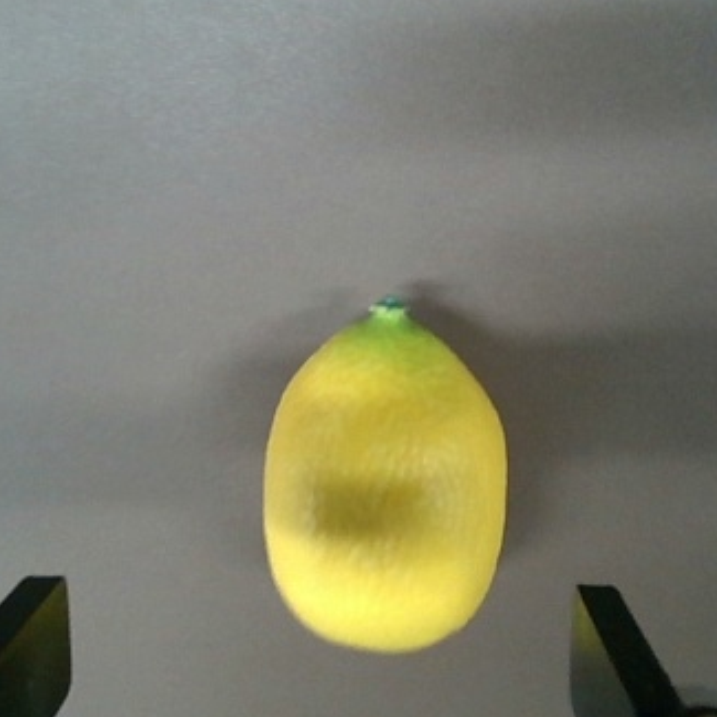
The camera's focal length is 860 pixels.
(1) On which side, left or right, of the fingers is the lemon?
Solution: Right
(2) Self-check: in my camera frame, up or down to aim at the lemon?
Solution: Up
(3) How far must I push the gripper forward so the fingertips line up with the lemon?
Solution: Approx. 2.9 centimetres
